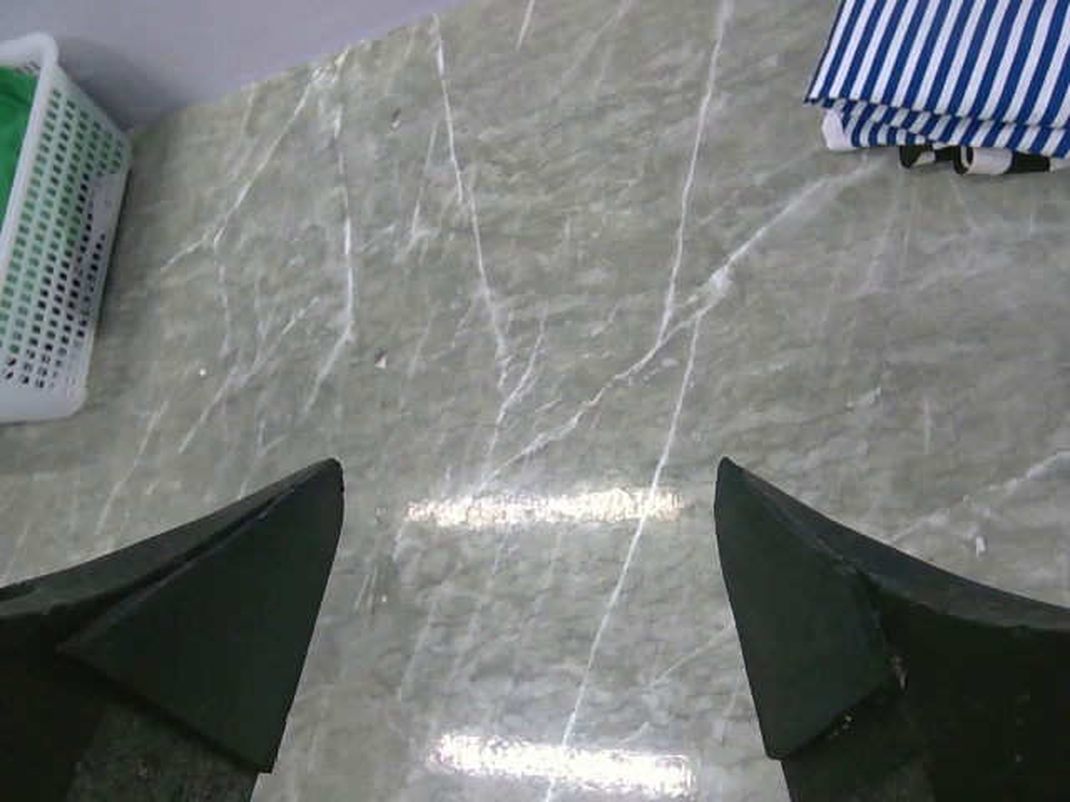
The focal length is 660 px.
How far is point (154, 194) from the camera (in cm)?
61.0
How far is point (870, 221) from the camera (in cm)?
35.4
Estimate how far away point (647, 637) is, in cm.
34.9
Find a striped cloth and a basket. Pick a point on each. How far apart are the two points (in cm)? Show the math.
Striped cloth: pixel (945, 74), depth ≈ 30.6 cm
Basket: pixel (57, 233), depth ≈ 54.2 cm
Difference in the image plane ≈ 59.7 cm
Depth difference = 54.2 - 30.6 = 23.6 cm
Total distance = √(difference in the image plane² + depth difference²) = √(59.7² + 23.6²) = 64.2 cm
